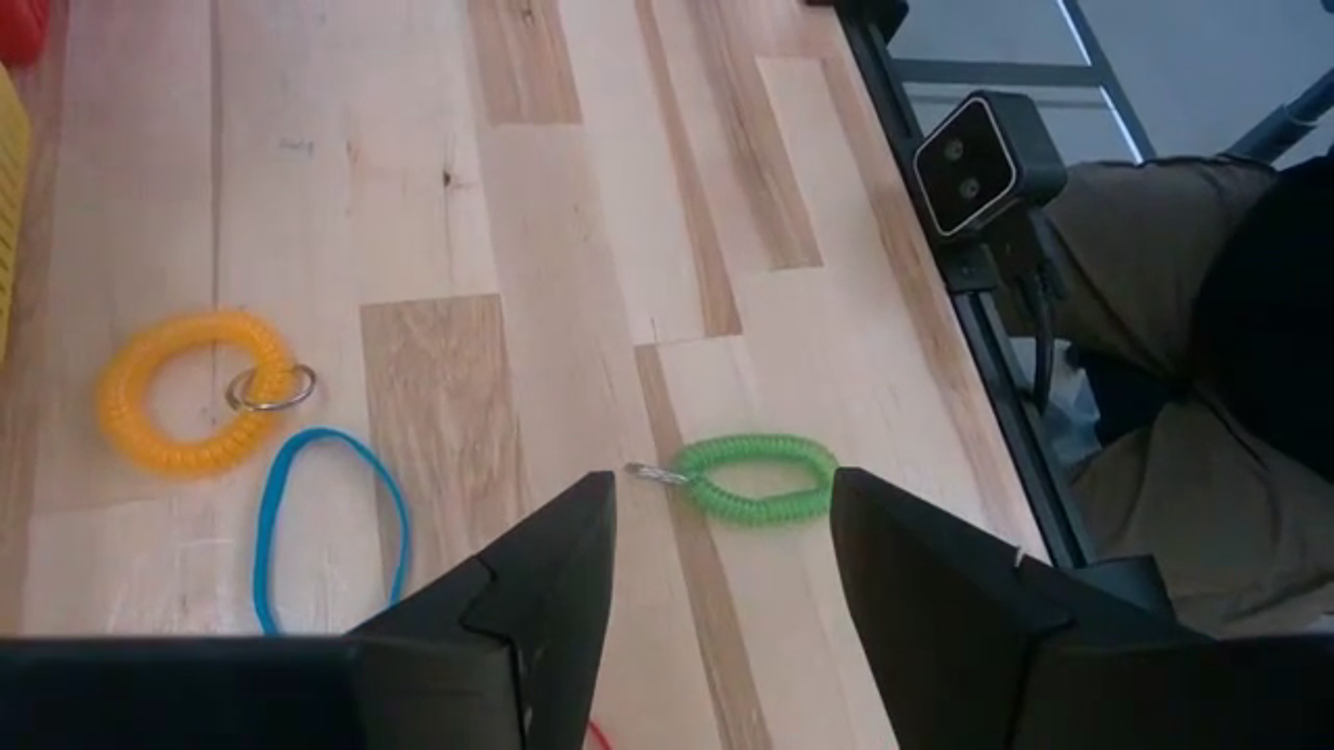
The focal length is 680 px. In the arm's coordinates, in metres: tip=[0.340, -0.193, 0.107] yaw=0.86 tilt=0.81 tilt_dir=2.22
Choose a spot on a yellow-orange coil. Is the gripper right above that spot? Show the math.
Yellow-orange coil: pixel (205, 457)
Where the gripper would land: (625, 595)
Error right in the picture ~ -0.127 m
Error up in the picture ~ 0.034 m
Picture right, in the arm's axes = (cos(yaw), sin(yaw)) = (cos(0.86), sin(0.86)) = (0.652, 0.758)
Picture up, in the arm's axes = (-sin(yaw), cos(yaw)) = (-0.758, 0.652)
Move = error right * picture right + error up * picture up = -0.127 * (0.652, 0.758) + 0.034 * (-0.758, 0.652) = (-0.109, -0.074) m
New position = tip + move = (0.340, -0.193) + (-0.109, -0.074) = (0.231, -0.267) m
Distance to move = sqrt((-0.109)**2 + (-0.074)**2) = 0.132 m
Lined up (within 0.02 m)? 0.132 >= 0.02, so no
